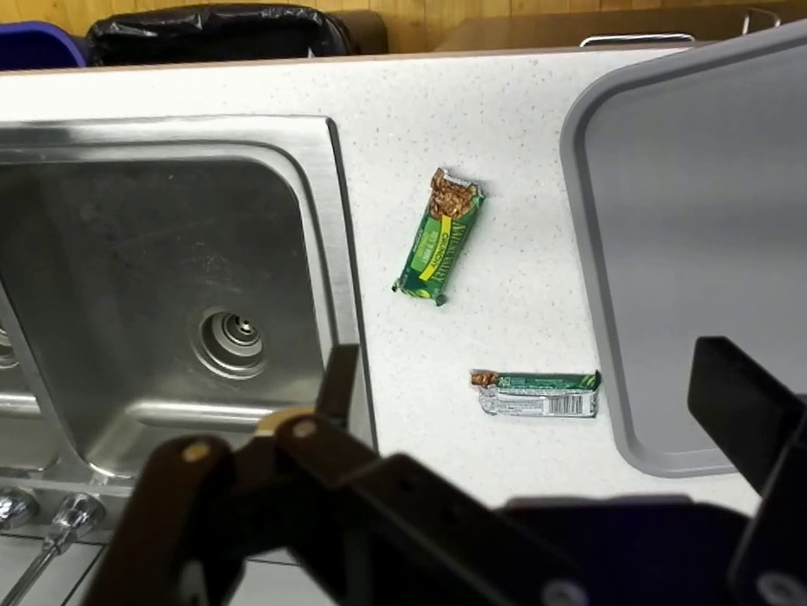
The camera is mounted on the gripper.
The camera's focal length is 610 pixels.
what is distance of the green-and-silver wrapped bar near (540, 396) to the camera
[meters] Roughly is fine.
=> 0.63m.
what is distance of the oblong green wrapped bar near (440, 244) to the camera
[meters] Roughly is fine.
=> 0.54m.
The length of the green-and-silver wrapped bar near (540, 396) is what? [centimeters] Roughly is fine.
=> 12cm.
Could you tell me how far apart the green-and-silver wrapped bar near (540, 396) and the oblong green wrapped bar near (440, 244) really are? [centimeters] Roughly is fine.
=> 20cm.
